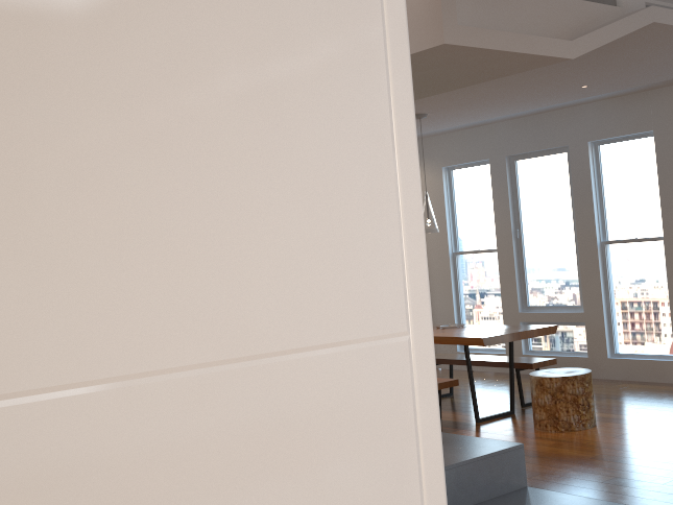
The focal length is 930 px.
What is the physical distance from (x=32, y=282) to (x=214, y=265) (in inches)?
5.8

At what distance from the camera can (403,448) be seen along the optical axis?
2.84 feet

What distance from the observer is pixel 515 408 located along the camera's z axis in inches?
310

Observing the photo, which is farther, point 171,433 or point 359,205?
point 359,205

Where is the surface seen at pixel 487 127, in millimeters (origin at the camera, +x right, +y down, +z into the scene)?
(1657, -1365, 10023)

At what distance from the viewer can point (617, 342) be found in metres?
8.98

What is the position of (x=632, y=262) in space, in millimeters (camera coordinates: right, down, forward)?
(2837, 95, 8771)

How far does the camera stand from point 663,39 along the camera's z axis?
5316mm

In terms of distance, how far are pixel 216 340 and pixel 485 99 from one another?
21.6ft

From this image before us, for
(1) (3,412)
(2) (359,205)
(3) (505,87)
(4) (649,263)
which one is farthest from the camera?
(4) (649,263)

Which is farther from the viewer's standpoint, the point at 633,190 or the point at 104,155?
the point at 633,190

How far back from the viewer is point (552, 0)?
4541mm

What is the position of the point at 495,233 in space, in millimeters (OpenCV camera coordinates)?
(1757, -214, 10191)

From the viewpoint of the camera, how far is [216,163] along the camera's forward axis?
757 millimetres

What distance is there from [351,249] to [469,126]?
944 centimetres

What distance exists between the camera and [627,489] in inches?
201

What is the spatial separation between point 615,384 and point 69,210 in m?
8.56

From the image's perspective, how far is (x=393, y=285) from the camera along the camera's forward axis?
2.85 feet

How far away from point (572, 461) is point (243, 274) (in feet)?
17.9

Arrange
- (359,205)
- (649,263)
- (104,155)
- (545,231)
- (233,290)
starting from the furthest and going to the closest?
(545,231)
(649,263)
(359,205)
(233,290)
(104,155)

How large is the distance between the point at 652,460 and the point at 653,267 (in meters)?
3.29

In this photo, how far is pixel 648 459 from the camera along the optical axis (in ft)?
18.8
